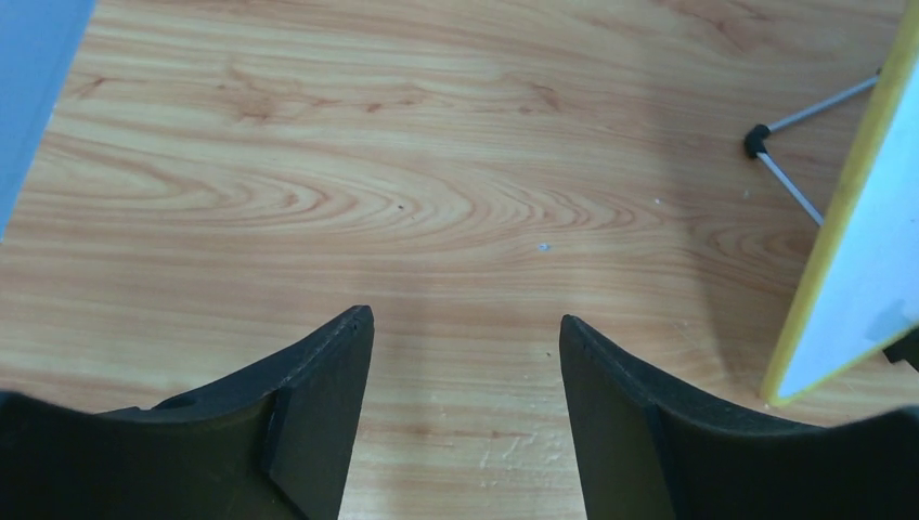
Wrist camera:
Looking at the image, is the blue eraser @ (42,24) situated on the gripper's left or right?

left

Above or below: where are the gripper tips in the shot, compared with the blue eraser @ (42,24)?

below

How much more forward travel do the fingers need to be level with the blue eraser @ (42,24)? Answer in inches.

7.9

